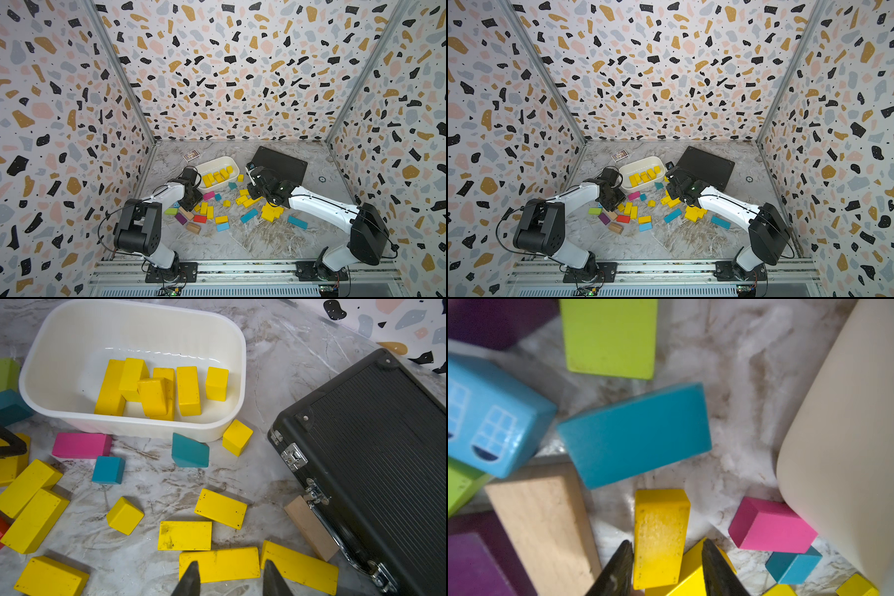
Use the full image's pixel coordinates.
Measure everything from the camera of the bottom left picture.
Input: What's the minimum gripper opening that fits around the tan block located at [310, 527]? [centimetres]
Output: 2.7 centimetres
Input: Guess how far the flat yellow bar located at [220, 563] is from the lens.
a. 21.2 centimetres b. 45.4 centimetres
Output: a
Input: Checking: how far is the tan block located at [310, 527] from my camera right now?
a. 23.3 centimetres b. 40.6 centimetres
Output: a
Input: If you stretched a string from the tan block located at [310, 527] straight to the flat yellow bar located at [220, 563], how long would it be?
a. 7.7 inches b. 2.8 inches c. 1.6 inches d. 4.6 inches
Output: d
